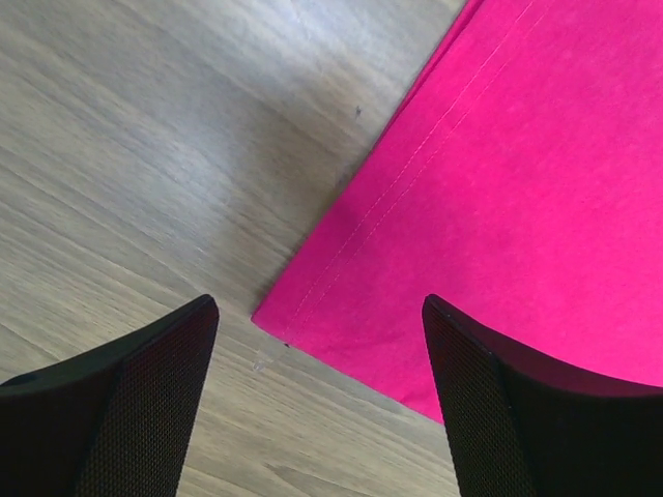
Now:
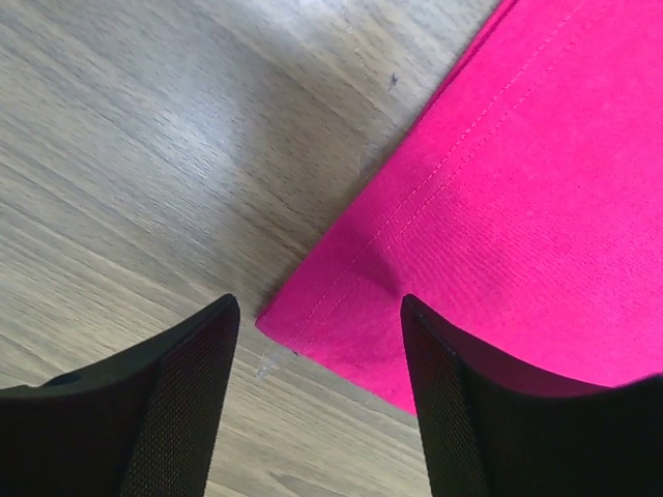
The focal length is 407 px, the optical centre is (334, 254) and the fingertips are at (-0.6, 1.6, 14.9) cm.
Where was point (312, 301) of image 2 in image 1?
[299, 296]
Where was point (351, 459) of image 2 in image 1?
[341, 447]
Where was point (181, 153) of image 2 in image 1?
[188, 175]
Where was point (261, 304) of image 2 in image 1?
[255, 302]
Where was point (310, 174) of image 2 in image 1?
[294, 189]
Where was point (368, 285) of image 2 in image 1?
[347, 280]
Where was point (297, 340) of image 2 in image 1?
[288, 332]
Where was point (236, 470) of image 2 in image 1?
[236, 464]
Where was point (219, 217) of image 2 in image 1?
[218, 227]
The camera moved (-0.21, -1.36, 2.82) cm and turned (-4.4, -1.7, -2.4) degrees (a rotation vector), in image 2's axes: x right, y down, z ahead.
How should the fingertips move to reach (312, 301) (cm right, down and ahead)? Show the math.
Match in image 1: (299, 296)
Lens distortion: small
Corrected for the turn = (299, 296) rotated by (4.4, 1.7, 2.4) degrees = (310, 263)
Disparity in y = 263 − 301 = -38 px
Pixels from centre = 263 − 254 = 9 px
Depth = (focal length × move down − pixels from centre × move ahead) / disparity = (407 × (-1.36) − 9 × 2.82) / (-38) = (-553.52 − 25.38) / (-38) = -578.9 / (-38) = 15.2 cm
Right of the camera = (x − centre x) × depth / focal length = (312 − 334) × 15.2 / 407 = -0.8 cm
Down from the camera = (y − centre y) × depth / focal length = (301 − 254) × 15.2 / 407 = 1.8 cm
Offset = (right, down, depth) − fingertips = (-0.8, 1.8, 15.2) − (-0.6, 1.6, 14.9) = (-0.2, 0.2, 0.3) cm
Between the fingers? yes
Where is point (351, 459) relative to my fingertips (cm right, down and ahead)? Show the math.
Match in image 1: (341, 447)
Lens distortion: small
Corrected for the turn = (341, 447) rotated by (4.4, 1.7, 2.4) degrees = (345, 410)
Disparity in y = 410 − 459 = -49 px
Pixels from centre = 410 − 254 = 156 px
Depth = (focal length × move down − pixels from centre × move ahead) / disparity = (407 × (-1.36) − 156 × 2.82) / (-49) = (-553.52 − 439.92) / (-49) = -993.44 / (-49) = 20.3 cm
Right of the camera = (x − centre x) × depth / focal length = (351 − 334) × 20.3 / 407 = 0.8 cm
Down from the camera = (y − centre y) × depth / focal length = (459 − 254) × 20.3 / 407 = 10.2 cm
Offset = (right, down, depth) − fingertips = (0.8, 10.2, 20.3) − (-0.6, 1.6, 14.9) = (1.4, 8.6, 5.4) cm
Between the fingers? no
